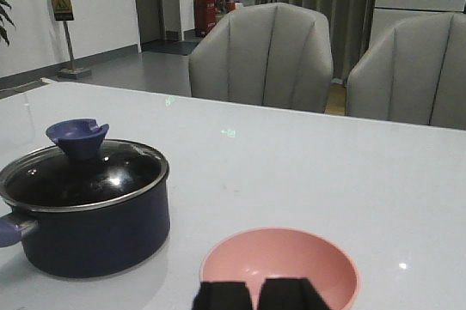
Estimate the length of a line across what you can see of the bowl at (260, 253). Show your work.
True size ≈ 13.2 cm
Edge pixels: (203, 261), (358, 278)
Size in pixels = √((358 - 203)² + (278 - 261)²) = 156 px
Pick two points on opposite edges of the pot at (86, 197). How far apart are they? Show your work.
True size ≈ 16.0 cm
Edge pixels: (51, 274), (104, 140)
Size in pixels = √((104 - 51)² + (274 - 140)²) = 144 px
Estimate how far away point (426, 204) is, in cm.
58.0
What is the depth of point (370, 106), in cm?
121.8
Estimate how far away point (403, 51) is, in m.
1.203
